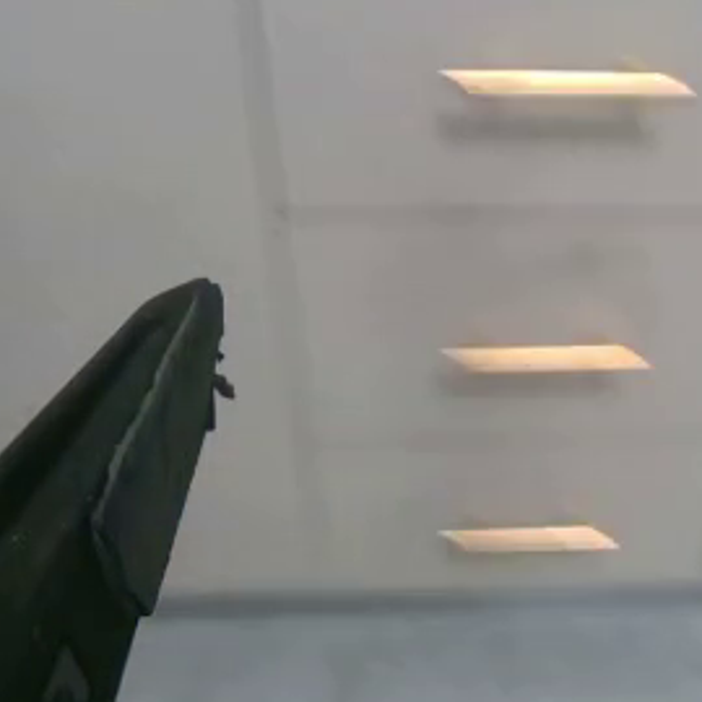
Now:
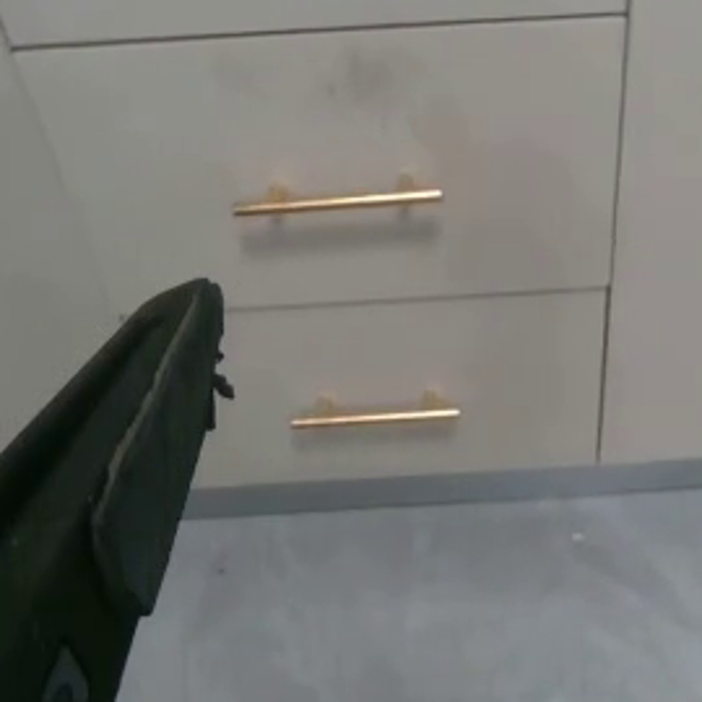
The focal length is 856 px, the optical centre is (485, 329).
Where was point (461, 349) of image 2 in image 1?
[611, 478]
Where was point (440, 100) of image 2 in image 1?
[651, 276]
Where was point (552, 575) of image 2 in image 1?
[673, 686]
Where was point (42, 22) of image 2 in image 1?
[325, 198]
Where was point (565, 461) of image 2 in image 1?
[676, 576]
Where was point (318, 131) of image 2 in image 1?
[538, 295]
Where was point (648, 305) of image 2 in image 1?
out of view
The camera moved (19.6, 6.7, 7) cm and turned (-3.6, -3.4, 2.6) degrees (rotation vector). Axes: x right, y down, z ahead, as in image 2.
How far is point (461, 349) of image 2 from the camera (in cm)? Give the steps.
Match in image 1: (611, 478)
Lens distortion: small
Without the rotation = (611, 478) rotated by (3.6, 3.4, -2.6) degrees = (668, 417)
Parallax in x = 668 - 461 = 207 px
Pixels from centre = 668 - 485 = 183 px
Depth = (focal length · move right - pixels from centre · move ahead) / parallax = (856 · 19.6 - 183 · 7) / 207 = (16777.6 - 1281) / 207 = 15496.6 / 207 = 74.9 cm
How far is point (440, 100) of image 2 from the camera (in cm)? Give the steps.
Match in image 1: (651, 276)
Lens distortion: small
Without the rotation = (651, 276) rotated by (3.6, 3.4, -2.6) degrees = (702, 212)
Parallax in x = 702 - 440 = 262 px
Pixels from centre = 702 - 485 = 217 px
Depth = (focal length · move right - pixels from centre · move ahead) / parallax = (856 · 19.6 - 217 · 7) / 262 = (16777.6 - 1519) / 262 = 15258.6 / 262 = 58.2 cm
